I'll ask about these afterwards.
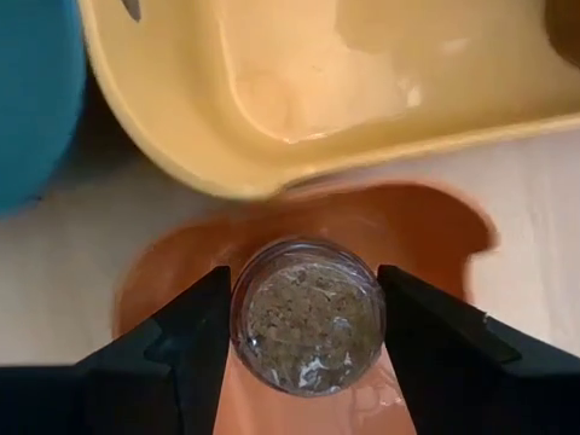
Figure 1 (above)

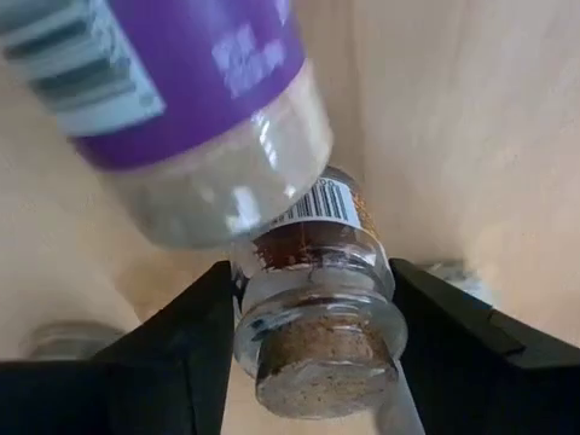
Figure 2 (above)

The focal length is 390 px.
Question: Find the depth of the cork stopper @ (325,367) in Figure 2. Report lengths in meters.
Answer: approximately 0.073 m

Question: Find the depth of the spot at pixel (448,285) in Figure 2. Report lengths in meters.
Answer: approximately 0.092 m

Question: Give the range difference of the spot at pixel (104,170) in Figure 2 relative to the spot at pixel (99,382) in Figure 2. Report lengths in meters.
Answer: approximately 0.029 m

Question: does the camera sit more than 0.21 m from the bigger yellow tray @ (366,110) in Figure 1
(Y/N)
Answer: N

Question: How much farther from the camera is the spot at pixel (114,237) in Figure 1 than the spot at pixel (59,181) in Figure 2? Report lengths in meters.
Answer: 0.045 m

